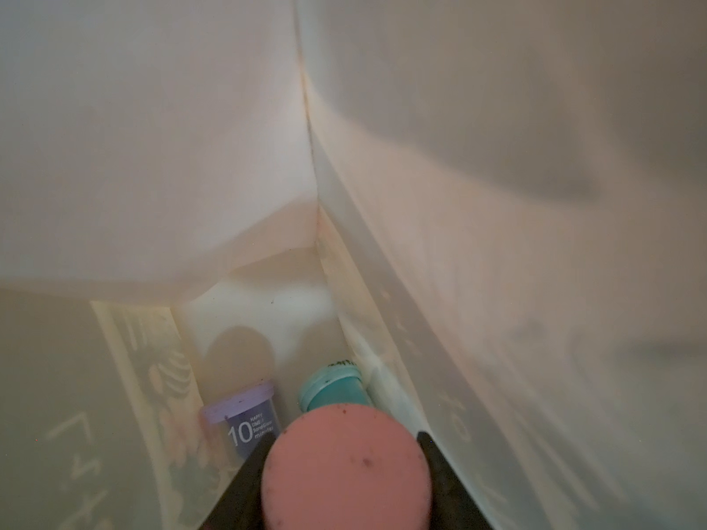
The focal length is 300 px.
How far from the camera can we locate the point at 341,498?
0.066 meters

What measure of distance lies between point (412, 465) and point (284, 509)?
3.1 centimetres

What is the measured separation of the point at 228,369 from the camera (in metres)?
0.198

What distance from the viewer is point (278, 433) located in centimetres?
17.7

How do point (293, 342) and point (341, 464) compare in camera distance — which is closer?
point (341, 464)

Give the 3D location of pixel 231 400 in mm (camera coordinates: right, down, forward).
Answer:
(-76, 79, 180)

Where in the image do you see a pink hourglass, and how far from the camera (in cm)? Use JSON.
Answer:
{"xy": [346, 477], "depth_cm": 6.9}

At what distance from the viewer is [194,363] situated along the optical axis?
197mm

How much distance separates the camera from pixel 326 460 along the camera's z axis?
7.2cm

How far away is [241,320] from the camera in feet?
0.673

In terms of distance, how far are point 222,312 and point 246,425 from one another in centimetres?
7.2

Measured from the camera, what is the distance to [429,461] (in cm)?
7.7

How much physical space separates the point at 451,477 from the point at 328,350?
141mm

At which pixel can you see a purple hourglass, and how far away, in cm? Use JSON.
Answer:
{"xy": [247, 420], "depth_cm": 17.1}

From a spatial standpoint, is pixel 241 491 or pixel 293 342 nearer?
pixel 241 491

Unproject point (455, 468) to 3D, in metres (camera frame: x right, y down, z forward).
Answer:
(0.049, 0.091, 0.140)

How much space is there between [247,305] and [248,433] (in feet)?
0.251

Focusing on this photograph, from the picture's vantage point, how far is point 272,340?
0.670 feet
